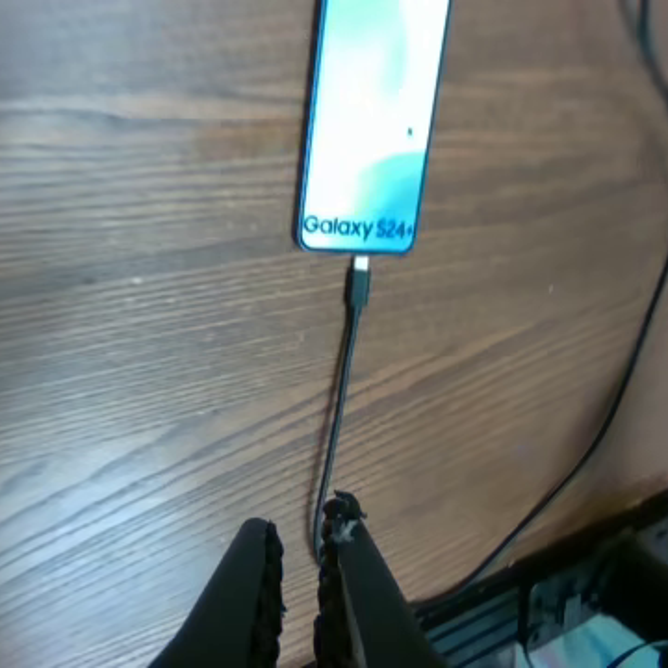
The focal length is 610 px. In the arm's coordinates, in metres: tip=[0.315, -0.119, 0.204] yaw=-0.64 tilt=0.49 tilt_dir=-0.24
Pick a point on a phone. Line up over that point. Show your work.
Phone: at (381, 36)
Going straight down, the gripper lands at: (78, 296)
Error right in the image ≈ 0.153 m
Error up in the image ≈ 0.123 m
Image right, in the arm's axes = (cos(yaw), sin(yaw)) = (cos(-0.64), sin(-0.64)) = (0.802, -0.597)
Image up, in the arm's axes = (-sin(yaw), cos(yaw)) = (0.597, 0.802)
Move = error right * image right + error up * image up = 0.153 * (0.802, -0.597) + 0.123 * (0.597, 0.802) = (0.196, 0.007) m
New position = tip + move = (0.315, -0.119) + (0.196, 0.007) = (0.511, -0.112) m
Distance to move = sqrt(0.196^2 + 0.007^2) = 0.196 m
Lined up before the move (within 0.02 m)? 0.196 >= 0.02, so no
